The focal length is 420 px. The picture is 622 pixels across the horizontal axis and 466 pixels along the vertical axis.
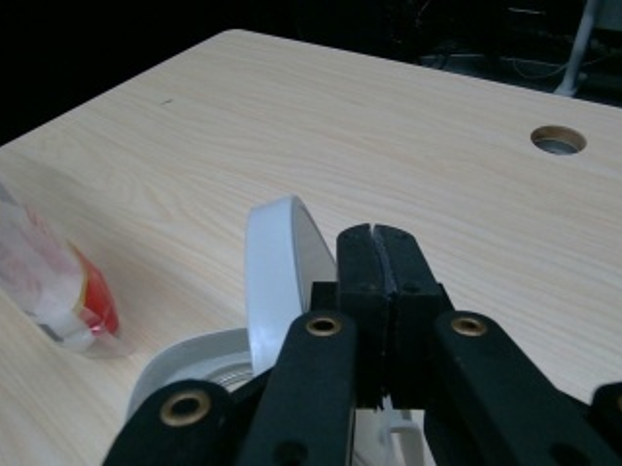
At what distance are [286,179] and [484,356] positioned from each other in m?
0.355

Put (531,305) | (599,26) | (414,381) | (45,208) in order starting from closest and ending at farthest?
(414,381) < (531,305) < (45,208) < (599,26)

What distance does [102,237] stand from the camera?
38.7cm

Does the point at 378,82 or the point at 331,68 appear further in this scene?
the point at 331,68

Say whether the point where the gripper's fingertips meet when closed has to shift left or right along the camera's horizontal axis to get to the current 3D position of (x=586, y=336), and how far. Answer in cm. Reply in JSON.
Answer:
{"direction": "right", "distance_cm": 15.9}

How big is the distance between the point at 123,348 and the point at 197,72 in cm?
42.8

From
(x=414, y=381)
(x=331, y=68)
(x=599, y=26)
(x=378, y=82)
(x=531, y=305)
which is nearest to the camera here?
(x=414, y=381)

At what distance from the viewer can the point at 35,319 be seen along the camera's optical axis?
253 millimetres

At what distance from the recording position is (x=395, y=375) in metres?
0.080

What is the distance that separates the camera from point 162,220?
0.392 metres

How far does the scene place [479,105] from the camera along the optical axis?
45.3cm

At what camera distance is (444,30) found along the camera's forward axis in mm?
1851

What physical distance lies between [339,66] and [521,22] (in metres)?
1.596

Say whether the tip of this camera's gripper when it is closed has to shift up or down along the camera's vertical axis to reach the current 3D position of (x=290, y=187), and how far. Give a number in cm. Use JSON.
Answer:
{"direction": "up", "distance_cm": 4.9}

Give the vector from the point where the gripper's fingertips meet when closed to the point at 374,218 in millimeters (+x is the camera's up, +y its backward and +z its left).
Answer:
(19, -244, -38)

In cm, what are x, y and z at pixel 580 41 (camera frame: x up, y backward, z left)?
(64.6, -136.1, -90.7)

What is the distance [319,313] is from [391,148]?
36.6cm

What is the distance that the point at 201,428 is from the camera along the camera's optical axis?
54mm

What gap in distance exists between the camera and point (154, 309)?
1.057 ft

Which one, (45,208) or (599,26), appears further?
(599,26)

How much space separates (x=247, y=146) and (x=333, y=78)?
0.535ft

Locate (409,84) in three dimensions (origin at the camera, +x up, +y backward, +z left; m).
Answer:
(0.179, -0.502, -0.119)

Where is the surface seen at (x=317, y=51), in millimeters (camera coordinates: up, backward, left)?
(257, -596, -10)

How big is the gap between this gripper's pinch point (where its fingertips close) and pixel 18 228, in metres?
0.202

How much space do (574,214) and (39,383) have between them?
41.2cm

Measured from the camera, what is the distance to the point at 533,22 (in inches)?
66.98

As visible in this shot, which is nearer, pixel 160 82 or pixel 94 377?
pixel 94 377
